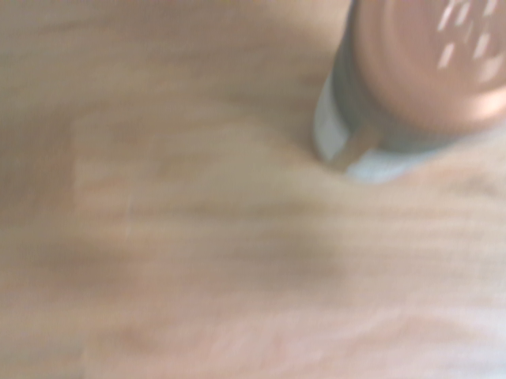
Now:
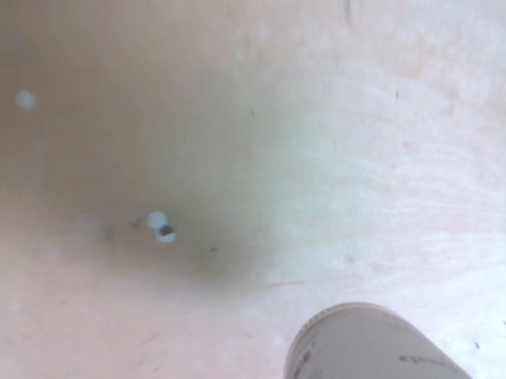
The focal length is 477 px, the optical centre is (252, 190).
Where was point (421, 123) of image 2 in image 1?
out of view
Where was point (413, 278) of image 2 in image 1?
out of view
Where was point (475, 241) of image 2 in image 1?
out of view
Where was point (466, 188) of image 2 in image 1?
out of view
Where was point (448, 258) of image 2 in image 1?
out of view
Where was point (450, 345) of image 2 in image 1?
out of view
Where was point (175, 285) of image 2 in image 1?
out of view
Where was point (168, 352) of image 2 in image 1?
out of view
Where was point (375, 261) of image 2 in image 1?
out of view
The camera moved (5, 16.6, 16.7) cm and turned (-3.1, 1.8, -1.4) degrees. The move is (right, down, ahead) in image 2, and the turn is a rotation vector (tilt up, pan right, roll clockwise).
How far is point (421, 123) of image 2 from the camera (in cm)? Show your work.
Match in image 1: out of view, so can't triangulate
Estimated depth ~ 22.2 cm
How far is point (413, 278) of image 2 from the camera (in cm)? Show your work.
Match in image 1: out of view, so can't triangulate
Estimated depth ~ 22.0 cm
